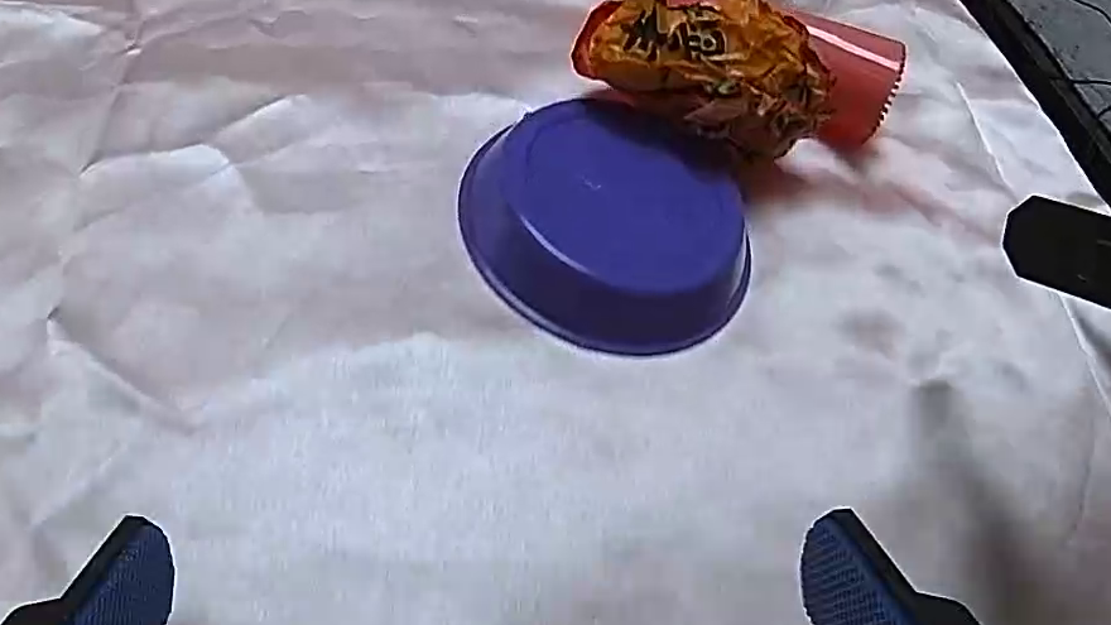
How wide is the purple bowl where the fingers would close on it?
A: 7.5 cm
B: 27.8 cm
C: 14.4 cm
A
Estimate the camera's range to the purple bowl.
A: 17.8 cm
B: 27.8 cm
A
